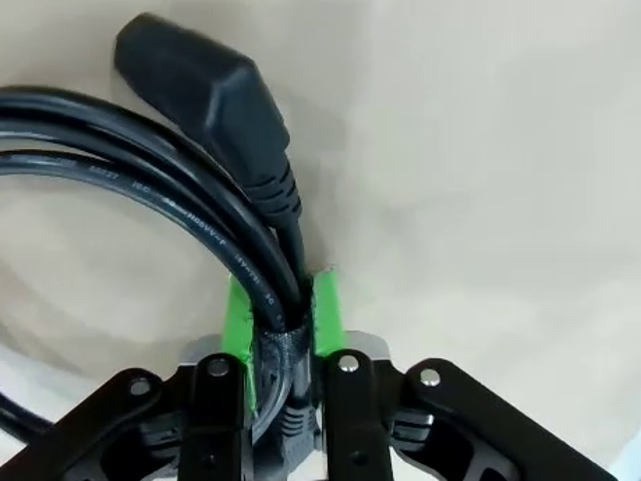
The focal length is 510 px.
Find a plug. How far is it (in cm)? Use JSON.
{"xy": [208, 88], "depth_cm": 9.6}
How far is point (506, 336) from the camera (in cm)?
18.0
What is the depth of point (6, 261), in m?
0.153
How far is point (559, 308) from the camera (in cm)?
17.6
